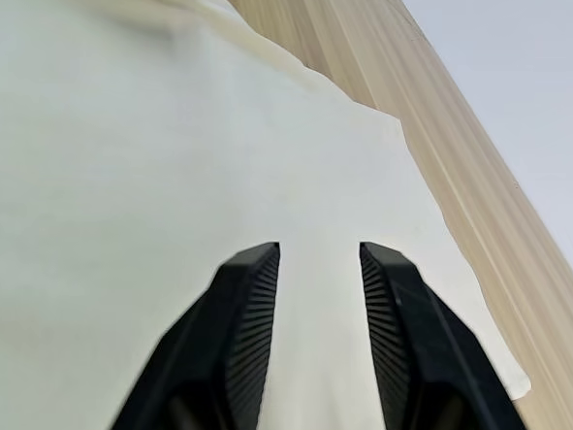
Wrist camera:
Report the depth value at the point at (454, 331).

I'd say 5.9cm.

Determine the distance from the point at (454, 331) to the point at (316, 92).

My estimate is 29.2cm.

Where along the depth axis is the point at (242, 307), counting from the camera?

The camera is 6.2cm from the point at (242, 307).

